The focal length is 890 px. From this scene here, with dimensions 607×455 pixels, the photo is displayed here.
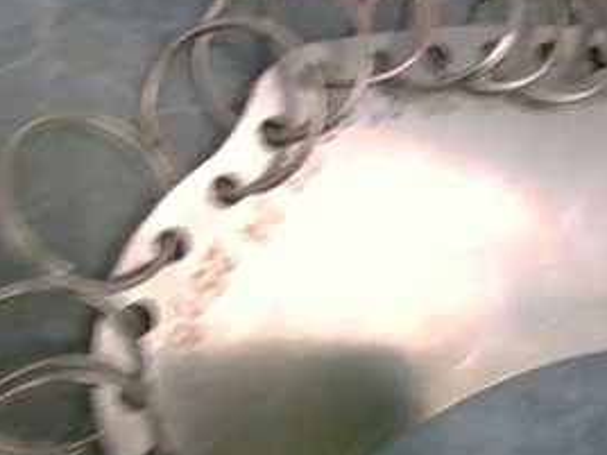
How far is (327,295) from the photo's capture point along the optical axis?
0.122 metres

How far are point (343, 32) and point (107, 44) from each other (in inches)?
1.28

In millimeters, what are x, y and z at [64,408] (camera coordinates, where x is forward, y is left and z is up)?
(111, 29, -22)

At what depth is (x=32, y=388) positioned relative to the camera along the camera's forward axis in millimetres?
110

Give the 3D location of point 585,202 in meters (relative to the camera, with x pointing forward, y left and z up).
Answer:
(0.138, -0.044, 0.004)

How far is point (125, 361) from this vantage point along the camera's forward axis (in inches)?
4.46

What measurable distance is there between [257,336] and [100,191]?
0.028 m

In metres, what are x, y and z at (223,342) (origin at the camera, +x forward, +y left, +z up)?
(0.117, 0.010, -0.015)

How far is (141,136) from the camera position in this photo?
0.114 metres

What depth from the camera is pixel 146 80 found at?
0.115 meters

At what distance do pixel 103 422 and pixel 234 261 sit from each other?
0.026m

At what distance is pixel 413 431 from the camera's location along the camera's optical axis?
128 millimetres

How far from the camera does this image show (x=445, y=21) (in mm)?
130

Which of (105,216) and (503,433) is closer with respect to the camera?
(105,216)

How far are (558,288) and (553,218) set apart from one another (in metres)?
0.011

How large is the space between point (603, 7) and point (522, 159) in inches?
1.19

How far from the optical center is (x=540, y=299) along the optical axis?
13.5 centimetres

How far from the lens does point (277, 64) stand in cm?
12.0
